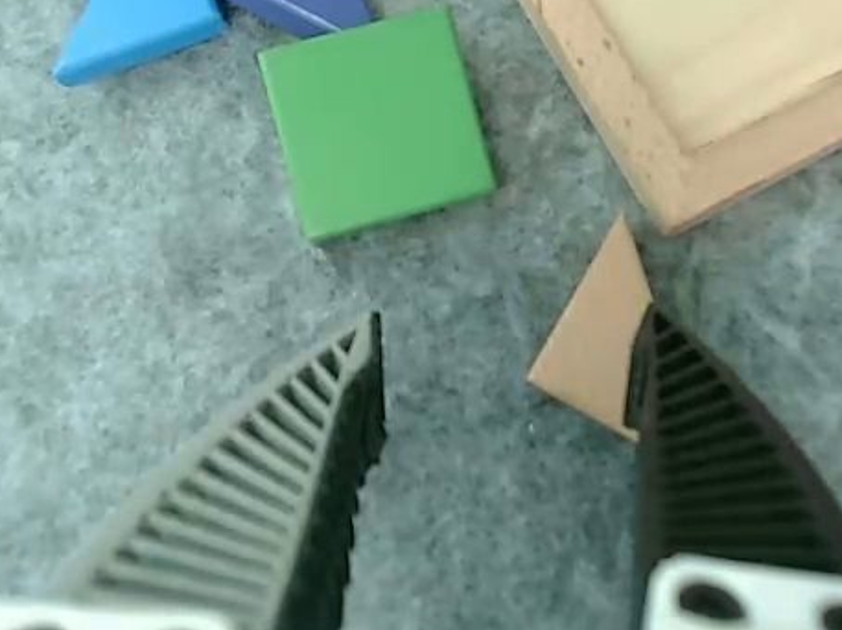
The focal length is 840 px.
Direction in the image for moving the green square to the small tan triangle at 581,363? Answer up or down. down
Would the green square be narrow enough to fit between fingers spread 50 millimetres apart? yes
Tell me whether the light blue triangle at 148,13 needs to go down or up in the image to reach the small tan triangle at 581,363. down
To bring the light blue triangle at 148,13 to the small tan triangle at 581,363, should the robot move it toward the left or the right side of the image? right
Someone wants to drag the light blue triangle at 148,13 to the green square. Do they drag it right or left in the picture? right
